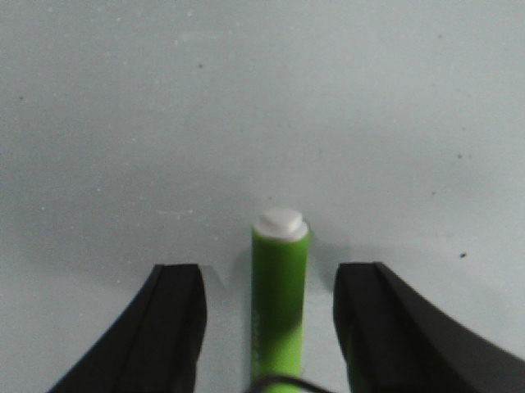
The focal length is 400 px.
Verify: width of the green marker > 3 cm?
nope
